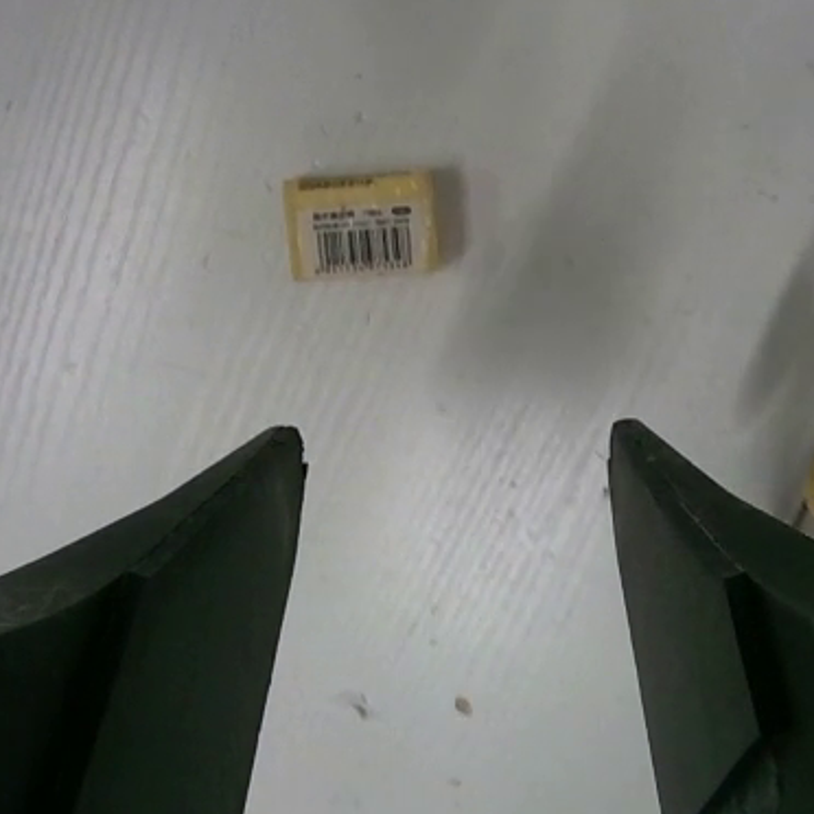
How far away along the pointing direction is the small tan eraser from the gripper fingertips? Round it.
6 cm.

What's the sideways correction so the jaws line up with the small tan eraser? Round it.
Left by 2 cm.

